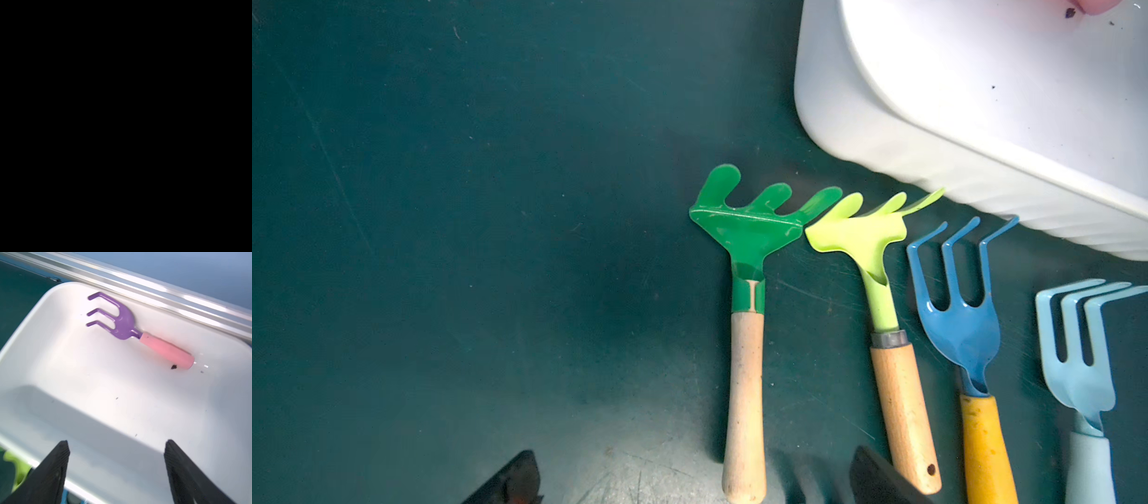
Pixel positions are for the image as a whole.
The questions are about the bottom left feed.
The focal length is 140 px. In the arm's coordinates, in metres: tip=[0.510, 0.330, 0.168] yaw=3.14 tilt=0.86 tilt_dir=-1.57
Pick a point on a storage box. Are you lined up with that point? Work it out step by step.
Storage box: at (97, 386)
Where the gripper would land if lowered vertically: (114, 444)
Gap right in the picture ≈ -0.031 m
Gap up in the picture ≈ 0.090 m
Picture right, in the arm's axes = (cos(yaw), sin(yaw)) = (cos(3.14), sin(3.14)) = (-1.000, 0.002)
Picture up, in the arm's axes = (-sin(yaw), cos(yaw)) = (-0.002, -1.000)
Move = gap right · picture right + gap up · picture up = -0.031 · (-1.000, 0.002) + 0.090 · (-0.002, -1.000) = (0.031, -0.090) m
New position = tip + move = (0.510, 0.330) + (0.031, -0.090) = (0.541, 0.240) m
Length of the move = √(0.031² + (-0.090)²) = 0.095 m
Lined up (within 0.02 m)? 0.095 ≥ 0.02, so no
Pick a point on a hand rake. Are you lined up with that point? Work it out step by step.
Hand rake: at (125, 323)
Where the gripper would land if lowered vertically: (114, 444)
Gap right in the picture ≈ 0.021 m
Gap up in the picture ≈ 0.186 m
Picture right, in the arm's axes = (cos(yaw), sin(yaw)) = (cos(3.14), sin(3.14)) = (-1.000, 0.002)
Picture up, in the arm's axes = (-sin(yaw), cos(yaw)) = (-0.002, -1.000)
Move = gap right · picture right + gap up · picture up = 0.021 · (-1.000, 0.002) + 0.186 · (-0.002, -1.000) = (-0.021, -0.186) m
New position = tip + move = (0.510, 0.330) + (-0.021, -0.186) = (0.489, 0.144) m
Length of the move = √((-0.021)² + (-0.186)²) = 0.187 m
Lined up (within 0.02 m)? 0.187 ≥ 0.02, so no
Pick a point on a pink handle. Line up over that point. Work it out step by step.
Pink handle: at (167, 352)
Where the gripper would land if lowered vertically: (114, 444)
Gap right in the picture ≈ 0.095 m
Gap up in the picture ≈ 0.140 m
Picture right, in the arm's axes = (cos(yaw), sin(yaw)) = (cos(3.14), sin(3.14)) = (-1.000, 0.002)
Picture up, in the arm's axes = (-sin(yaw), cos(yaw)) = (-0.002, -1.000)
Move = gap right · picture right + gap up · picture up = 0.095 · (-1.000, 0.002) + 0.140 · (-0.002, -1.000) = (-0.095, -0.140) m
New position = tip + move = (0.510, 0.330) + (-0.095, -0.140) = (0.415, 0.190) m
Length of the move = √((-0.095)² + (-0.140)²) = 0.169 m
Lined up before the move (within 0.02 m)? 0.169 ≥ 0.02, so no
